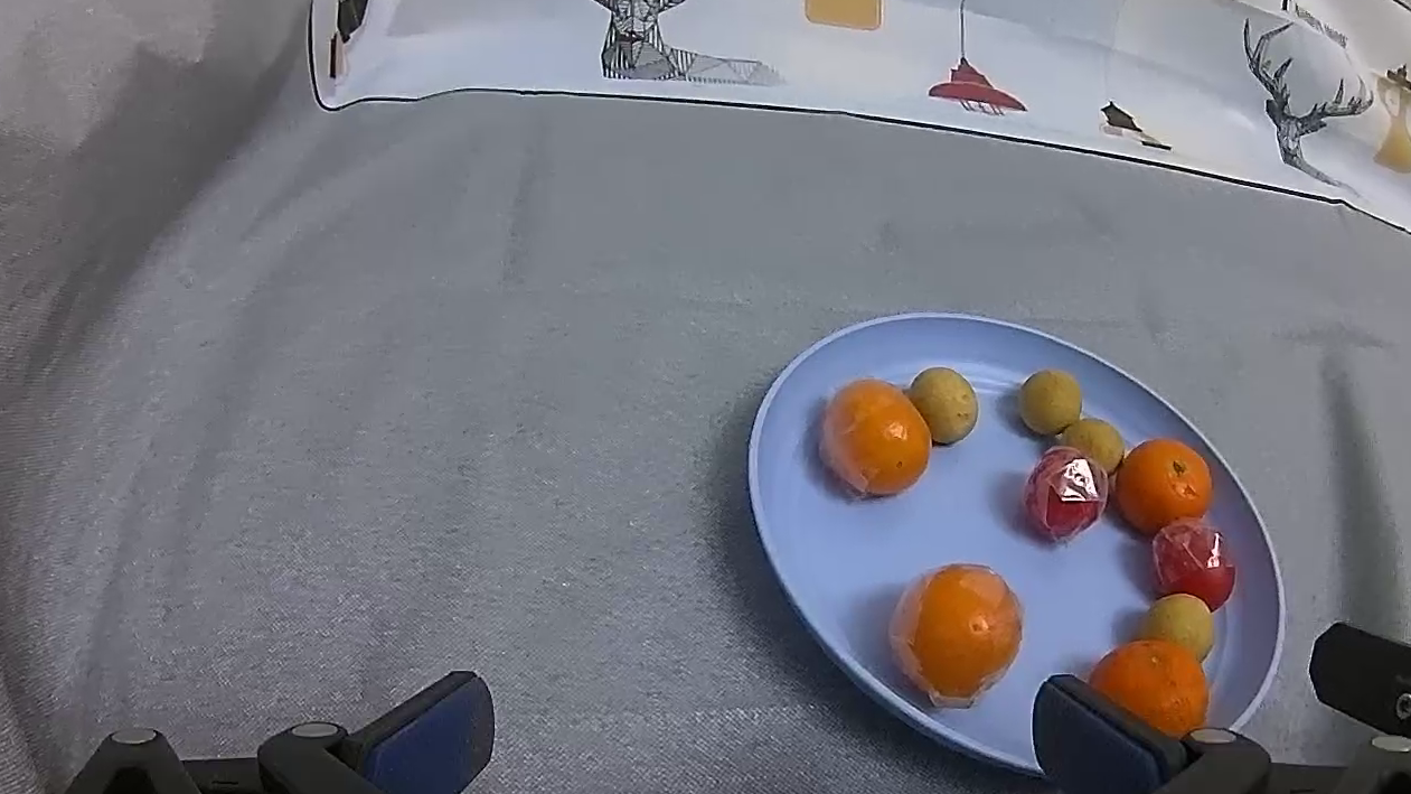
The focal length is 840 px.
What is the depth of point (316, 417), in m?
0.267
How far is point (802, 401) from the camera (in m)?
0.294
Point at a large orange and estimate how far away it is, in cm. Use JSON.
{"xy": [877, 437], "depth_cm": 27.6}
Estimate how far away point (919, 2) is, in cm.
57.1
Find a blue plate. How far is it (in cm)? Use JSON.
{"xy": [846, 559], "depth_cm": 27.0}
